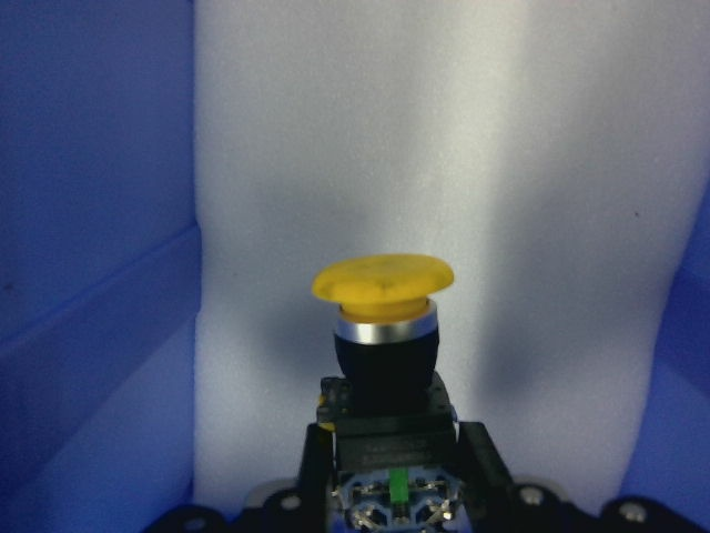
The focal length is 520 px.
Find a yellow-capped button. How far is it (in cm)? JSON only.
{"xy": [378, 289], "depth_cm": 13.8}
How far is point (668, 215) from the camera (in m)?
0.18
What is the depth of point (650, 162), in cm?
17.3
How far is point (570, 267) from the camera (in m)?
0.18
